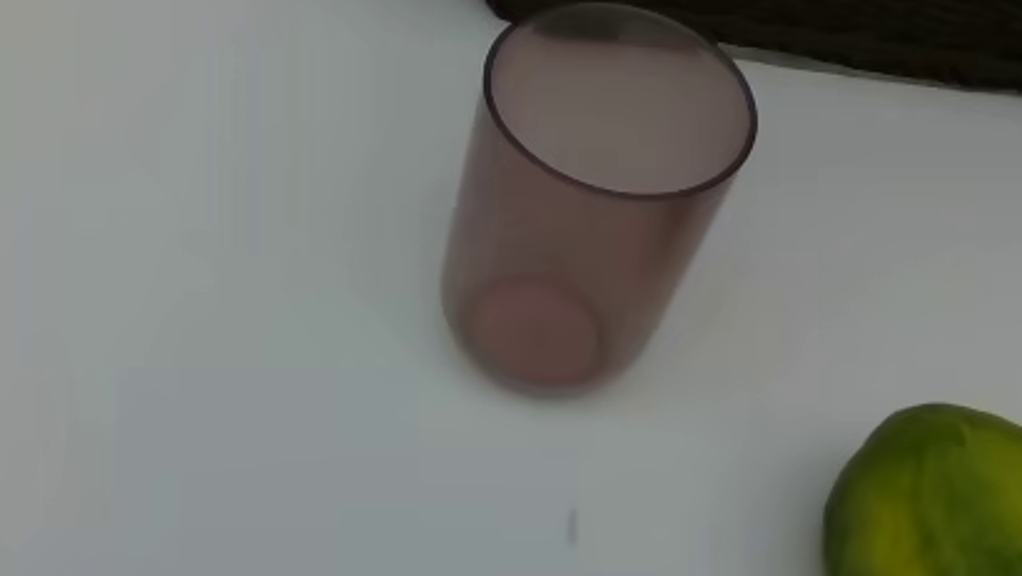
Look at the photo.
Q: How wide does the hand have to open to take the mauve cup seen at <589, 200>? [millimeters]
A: Roughly 65 millimeters
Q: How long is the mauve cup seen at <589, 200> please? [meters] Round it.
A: Roughly 0.11 meters
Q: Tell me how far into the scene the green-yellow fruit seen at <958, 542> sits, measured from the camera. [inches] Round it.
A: Roughly 14 inches
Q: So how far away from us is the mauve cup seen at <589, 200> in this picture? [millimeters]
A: Roughly 355 millimeters
